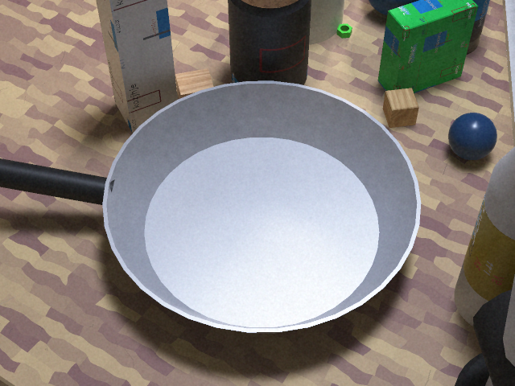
**Question:** Say the depth of the block at (400, 108).
**Answer:** In this image, the depth of the block at (400, 108) is roughly 75.6 centimetres.

**Question:** Tell me which of pixel (273, 318) and pixel (315, 41) is more distant from the lens.
**Answer:** Comparing pixel (315, 41) and pixel (273, 318), the more distant object is pixel (315, 41).

**Question:** Depth reading at the ball at (472, 136)?
**Answer:** Relative to the camera, the ball at (472, 136) sits at a depth of 72.1 centimetres.

**Question:** Relative to the camera, is the box at (426, 43) nearer than pixel (142, 371)? Yes or no?
**Answer:** No

**Question:** Need depth of pixel (356, 240) from the camera.
**Answer:** In this image, the depth of pixel (356, 240) is roughly 69.6 centimetres.

